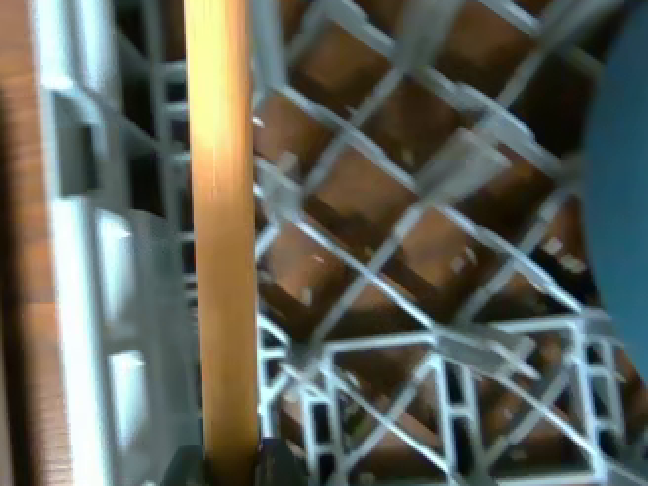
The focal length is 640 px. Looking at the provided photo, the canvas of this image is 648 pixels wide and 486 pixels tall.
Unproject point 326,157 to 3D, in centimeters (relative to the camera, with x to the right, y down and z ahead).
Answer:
(0.0, -3.2, 24.7)

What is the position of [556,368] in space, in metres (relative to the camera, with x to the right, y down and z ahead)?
(0.082, 0.045, 0.241)

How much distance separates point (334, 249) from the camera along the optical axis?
24.0cm

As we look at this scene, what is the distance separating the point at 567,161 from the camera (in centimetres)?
24.1

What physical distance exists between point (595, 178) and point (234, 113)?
0.146 metres

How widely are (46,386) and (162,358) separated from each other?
3.08 inches

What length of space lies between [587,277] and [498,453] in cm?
7.5

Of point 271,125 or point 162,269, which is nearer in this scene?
point 162,269

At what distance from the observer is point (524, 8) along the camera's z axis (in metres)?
0.265

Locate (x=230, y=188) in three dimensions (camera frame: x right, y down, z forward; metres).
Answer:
(-0.012, -0.007, 0.078)

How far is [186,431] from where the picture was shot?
0.740 ft

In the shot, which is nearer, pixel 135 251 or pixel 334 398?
pixel 135 251

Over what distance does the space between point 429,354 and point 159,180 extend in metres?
0.119

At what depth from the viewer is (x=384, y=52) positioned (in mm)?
258

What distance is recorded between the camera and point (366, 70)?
264 millimetres

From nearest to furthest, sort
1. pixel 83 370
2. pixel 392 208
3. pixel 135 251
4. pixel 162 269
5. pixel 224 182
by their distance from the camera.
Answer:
pixel 224 182 → pixel 83 370 → pixel 135 251 → pixel 162 269 → pixel 392 208

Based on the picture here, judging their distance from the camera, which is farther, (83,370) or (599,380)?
(599,380)

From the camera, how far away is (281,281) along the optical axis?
0.256 meters

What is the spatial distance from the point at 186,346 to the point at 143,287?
4.7 cm

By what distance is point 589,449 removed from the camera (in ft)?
0.776

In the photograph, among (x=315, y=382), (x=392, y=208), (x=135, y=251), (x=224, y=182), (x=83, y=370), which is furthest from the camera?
(x=392, y=208)

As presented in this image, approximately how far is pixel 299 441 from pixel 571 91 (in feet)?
0.554

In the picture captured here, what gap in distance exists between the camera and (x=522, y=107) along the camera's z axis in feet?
0.853
